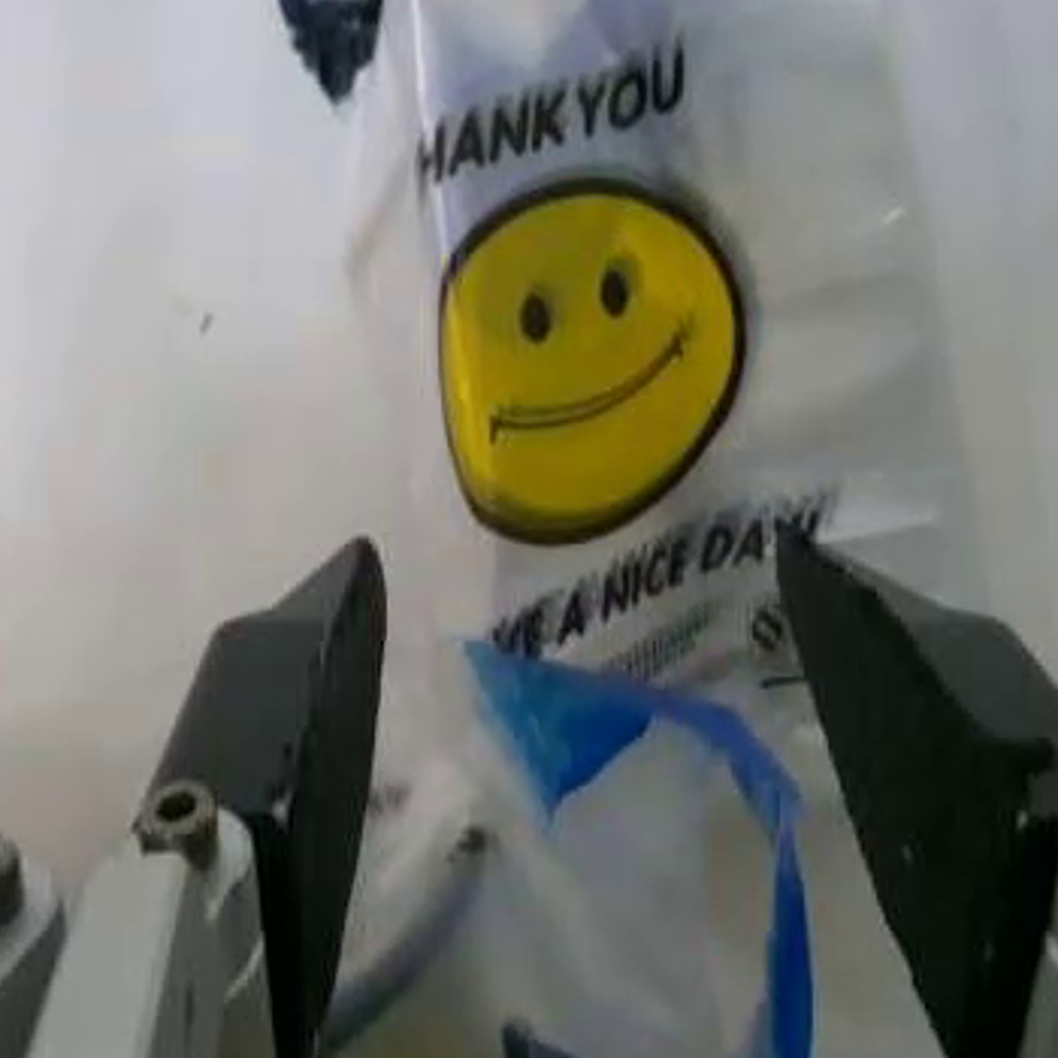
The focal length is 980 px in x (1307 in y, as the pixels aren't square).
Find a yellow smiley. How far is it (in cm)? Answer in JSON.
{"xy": [593, 318], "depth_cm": 43.4}
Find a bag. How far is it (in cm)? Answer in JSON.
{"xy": [642, 252], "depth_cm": 44.0}
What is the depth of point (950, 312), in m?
0.42
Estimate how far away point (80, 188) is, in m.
0.58
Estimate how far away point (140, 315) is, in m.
0.59
